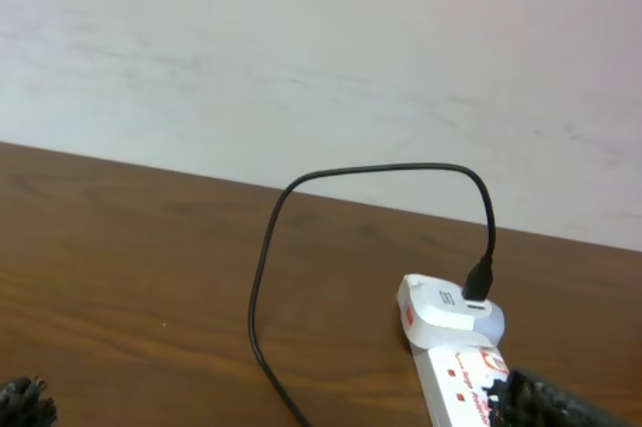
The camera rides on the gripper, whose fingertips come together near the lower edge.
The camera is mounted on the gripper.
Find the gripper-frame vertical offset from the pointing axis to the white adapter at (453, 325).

Down: 11.4 cm.

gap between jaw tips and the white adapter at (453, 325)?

27.2 cm.

